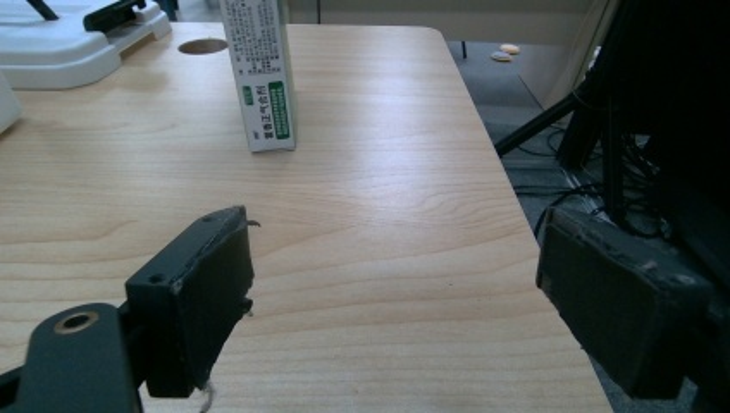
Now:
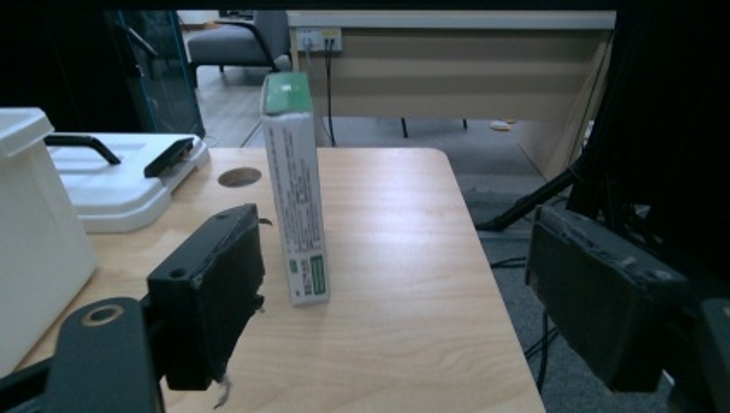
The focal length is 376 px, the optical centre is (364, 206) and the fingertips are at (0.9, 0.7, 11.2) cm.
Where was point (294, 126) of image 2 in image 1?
out of view
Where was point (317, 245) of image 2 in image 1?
[276, 66]
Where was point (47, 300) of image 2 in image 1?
out of view
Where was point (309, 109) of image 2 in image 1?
out of view
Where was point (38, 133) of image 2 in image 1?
out of view
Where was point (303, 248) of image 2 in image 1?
[259, 69]
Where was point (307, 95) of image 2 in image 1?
out of view
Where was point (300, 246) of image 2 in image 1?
[255, 67]
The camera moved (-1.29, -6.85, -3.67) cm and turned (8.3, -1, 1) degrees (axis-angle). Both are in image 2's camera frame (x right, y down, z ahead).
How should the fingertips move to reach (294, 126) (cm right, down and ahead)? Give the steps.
Match in image 1: out of view, so can't triangulate
Estimated depth ≈ 19.6 cm
Right of the camera = (x − centre x) × depth ÷ focal length = (294 − 364) × 19.6 ÷ 376 = -3.6 cm
Down from the camera = (y − centre y) × depth ÷ focal length = (126 − 206) × 19.6 ÷ 376 = -4.2 cm
Offset = (right, down, depth) − fingertips = (-3.6, -4.2, 19.6) − (0.9, 0.7, 11.2) = (-4.5, -4.9, 8.4) cm
If I closed now, would that point be between the fingertips? no
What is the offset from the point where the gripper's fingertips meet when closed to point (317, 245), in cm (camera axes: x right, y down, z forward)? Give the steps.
Match in image 1: (276, 66)
Lens distortion: small
Corrected for the turn = (276, 66) rotated by (-8.3, 1, -1) degrees = (285, 127)
Shift in y = 127 − 245 = -118 px
Pixels from centre = 127 − 206 = -79 px
Depth = (focal length × move down − pixels from centre × move ahead) ÷ shift = (376 × (-6.85) − (-79) × (-3.67)) ÷ (-118) = (-2575.6 − 289.93) ÷ (-118) = -2865.53 ÷ (-118) = 24.3 cm
Right of the camera = (x − centre x) × depth ÷ focal length = (317 − 364) × 24.3 ÷ 376 = -3.0 cm
Down from the camera = (y − centre y) × depth ÷ focal length = (245 − 206) × 24.3 ÷ 376 = 2.5 cm
Offset = (right, down, depth) − fingertips = (-3.0, 2.5, 24.3) − (0.9, 0.7, 11.2) = (-3.9, 1.8, 13.1) cm
If I closed now, would that point be between the fingertips? no
